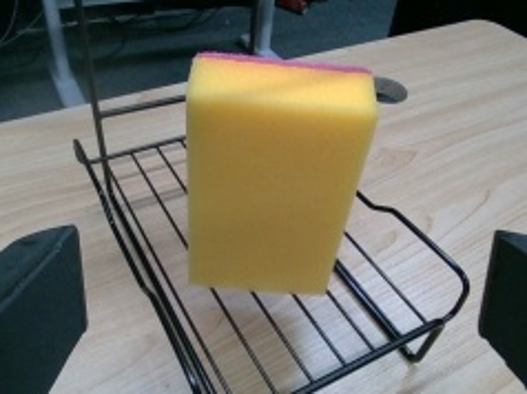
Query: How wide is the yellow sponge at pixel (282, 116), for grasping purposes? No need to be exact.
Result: I'd estimate 7 centimeters.
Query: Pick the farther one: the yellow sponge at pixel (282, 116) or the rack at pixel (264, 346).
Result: I'd go with the rack.
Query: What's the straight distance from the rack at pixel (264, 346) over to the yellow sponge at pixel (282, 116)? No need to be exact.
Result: 14 centimeters
